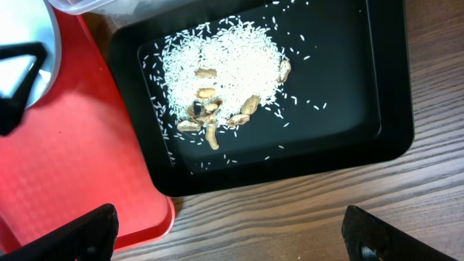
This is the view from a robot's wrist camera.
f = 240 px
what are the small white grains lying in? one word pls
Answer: Tray
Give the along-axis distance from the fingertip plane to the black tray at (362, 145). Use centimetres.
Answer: around 15.8 cm
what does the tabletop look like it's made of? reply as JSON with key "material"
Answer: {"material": "wood"}
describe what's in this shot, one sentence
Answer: A black rectangular tray holding scattered white rice-like grains and several tan peanut-like pieces sits on a brown tabletop beside a red tray, with dark gripper parts at the edges.
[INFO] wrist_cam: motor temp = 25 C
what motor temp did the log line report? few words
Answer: 25 C
